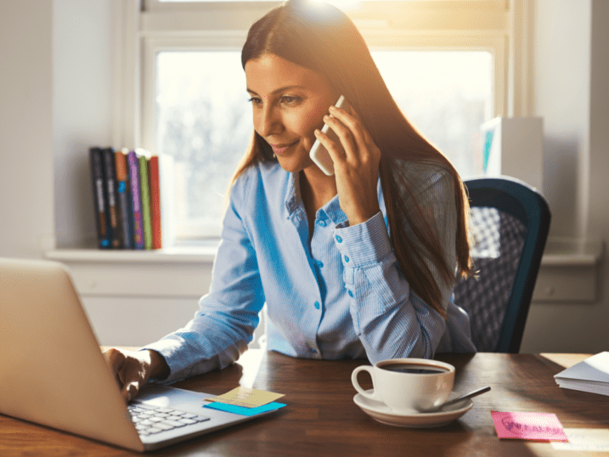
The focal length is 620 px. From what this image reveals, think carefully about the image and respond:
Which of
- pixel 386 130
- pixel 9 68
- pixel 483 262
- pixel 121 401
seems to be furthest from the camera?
pixel 9 68

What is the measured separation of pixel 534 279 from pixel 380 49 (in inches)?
47.2

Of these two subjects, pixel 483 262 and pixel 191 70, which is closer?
pixel 483 262

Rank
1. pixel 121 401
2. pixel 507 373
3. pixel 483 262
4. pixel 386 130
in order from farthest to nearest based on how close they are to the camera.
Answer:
pixel 483 262, pixel 386 130, pixel 507 373, pixel 121 401

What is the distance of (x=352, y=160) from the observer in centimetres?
106

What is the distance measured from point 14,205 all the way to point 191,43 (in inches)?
33.9

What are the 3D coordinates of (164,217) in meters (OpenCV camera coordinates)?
(-0.48, -0.04, 2.09)

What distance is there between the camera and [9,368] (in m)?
0.65

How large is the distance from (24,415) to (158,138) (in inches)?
68.8

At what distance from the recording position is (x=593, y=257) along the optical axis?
6.39 ft

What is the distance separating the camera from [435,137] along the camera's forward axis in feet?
7.47

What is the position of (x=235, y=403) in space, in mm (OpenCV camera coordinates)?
(-84, 213, 752)

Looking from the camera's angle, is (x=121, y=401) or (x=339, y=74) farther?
(x=339, y=74)

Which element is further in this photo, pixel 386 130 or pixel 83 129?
pixel 83 129

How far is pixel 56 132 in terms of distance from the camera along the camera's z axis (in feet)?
6.52

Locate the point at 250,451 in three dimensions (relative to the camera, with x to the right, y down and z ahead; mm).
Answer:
(-54, 223, 616)

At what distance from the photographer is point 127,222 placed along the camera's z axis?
2049 mm

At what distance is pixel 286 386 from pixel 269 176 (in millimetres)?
524

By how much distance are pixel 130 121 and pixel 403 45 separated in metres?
1.04

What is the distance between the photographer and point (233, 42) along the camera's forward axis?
226 centimetres

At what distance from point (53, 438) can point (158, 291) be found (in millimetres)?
1417

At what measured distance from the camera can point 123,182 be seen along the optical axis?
2.02 metres

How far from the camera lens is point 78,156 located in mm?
2147
